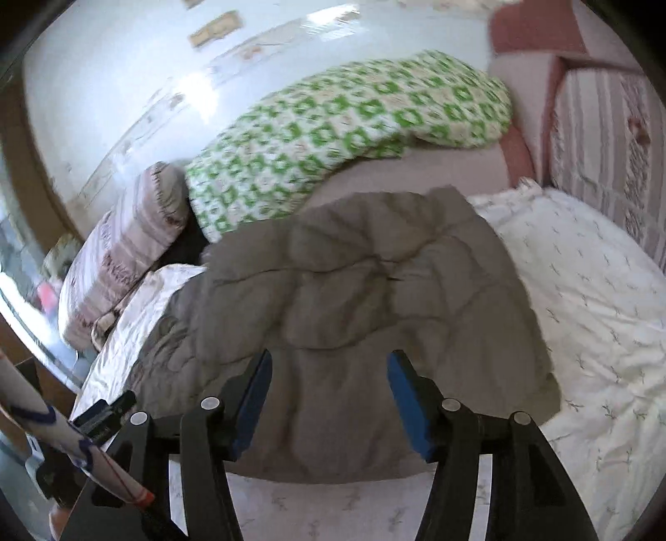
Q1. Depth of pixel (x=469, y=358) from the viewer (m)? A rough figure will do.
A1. Roughly 0.16 m from the viewpoint.

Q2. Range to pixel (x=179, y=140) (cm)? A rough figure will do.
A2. The depth is 66 cm.

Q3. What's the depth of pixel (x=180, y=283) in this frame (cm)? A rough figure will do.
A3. Close to 62 cm.

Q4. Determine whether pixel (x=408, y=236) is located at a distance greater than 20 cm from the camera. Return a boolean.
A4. true

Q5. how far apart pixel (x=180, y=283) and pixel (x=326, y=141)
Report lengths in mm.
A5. Around 526 mm, point to point.

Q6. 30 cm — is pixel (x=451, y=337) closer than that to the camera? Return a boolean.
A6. true

